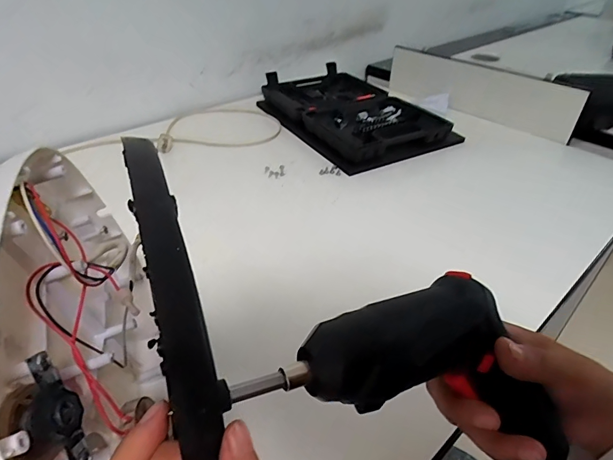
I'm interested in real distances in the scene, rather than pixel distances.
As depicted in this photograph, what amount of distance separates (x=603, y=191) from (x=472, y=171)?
9.60 inches

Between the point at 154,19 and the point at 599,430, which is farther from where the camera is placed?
the point at 154,19

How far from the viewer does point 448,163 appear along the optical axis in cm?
69.4

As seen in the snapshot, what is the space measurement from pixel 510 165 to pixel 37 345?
74.8 cm

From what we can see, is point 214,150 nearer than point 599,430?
No

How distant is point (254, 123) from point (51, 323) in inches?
23.21

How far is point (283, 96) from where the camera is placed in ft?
2.54

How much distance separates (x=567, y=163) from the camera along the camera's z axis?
27.14 inches

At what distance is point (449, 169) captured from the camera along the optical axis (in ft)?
2.34

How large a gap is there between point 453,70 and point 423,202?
27.5 centimetres

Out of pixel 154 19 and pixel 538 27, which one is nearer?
pixel 154 19

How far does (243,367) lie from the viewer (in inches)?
23.06

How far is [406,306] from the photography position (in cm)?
20.7

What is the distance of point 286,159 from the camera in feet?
2.04

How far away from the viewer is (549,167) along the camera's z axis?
70.0 cm

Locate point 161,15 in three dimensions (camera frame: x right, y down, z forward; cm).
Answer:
(-26.2, -38.6, 70.8)

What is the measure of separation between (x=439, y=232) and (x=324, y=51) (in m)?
0.54

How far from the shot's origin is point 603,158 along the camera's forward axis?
66.7cm

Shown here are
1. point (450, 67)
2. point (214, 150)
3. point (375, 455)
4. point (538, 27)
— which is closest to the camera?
point (375, 455)

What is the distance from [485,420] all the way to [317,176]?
43.8 centimetres

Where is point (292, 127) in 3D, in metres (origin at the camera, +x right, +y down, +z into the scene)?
(-0.025, -0.187, 0.714)

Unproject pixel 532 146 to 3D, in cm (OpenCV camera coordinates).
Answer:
(41.4, -15.3, 72.0)

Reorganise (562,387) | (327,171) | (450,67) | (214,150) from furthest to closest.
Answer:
(450,67) > (214,150) > (327,171) > (562,387)
